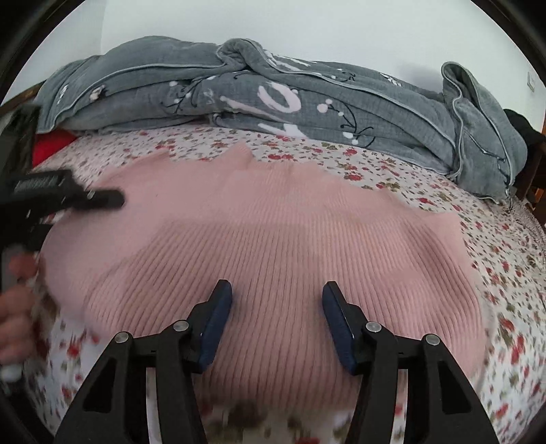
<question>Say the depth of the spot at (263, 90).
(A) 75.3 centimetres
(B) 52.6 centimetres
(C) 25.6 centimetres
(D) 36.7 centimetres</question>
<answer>D</answer>
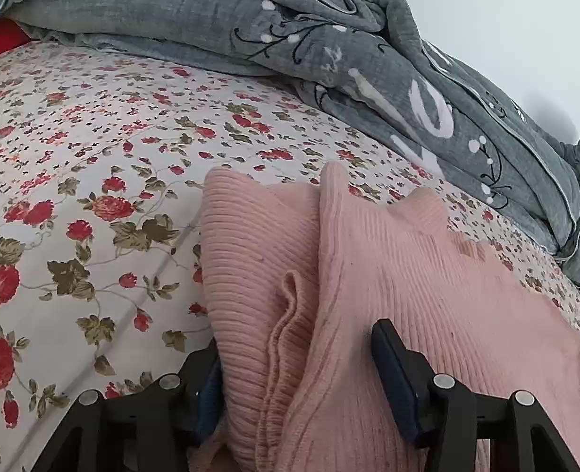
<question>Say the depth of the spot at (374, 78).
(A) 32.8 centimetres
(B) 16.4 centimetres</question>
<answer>A</answer>
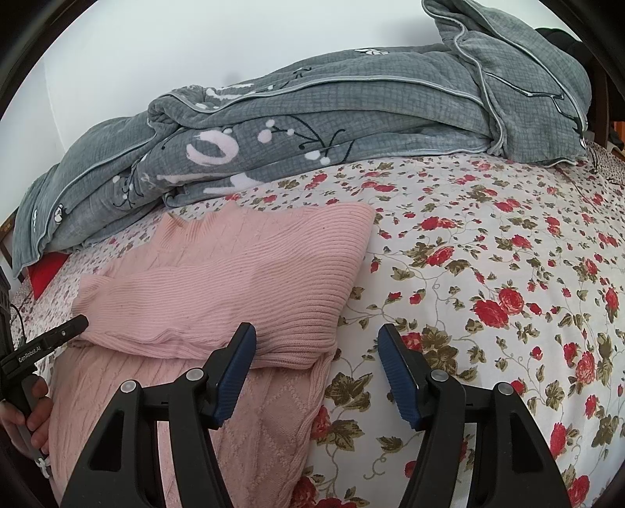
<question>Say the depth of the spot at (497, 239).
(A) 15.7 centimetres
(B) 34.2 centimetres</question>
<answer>A</answer>
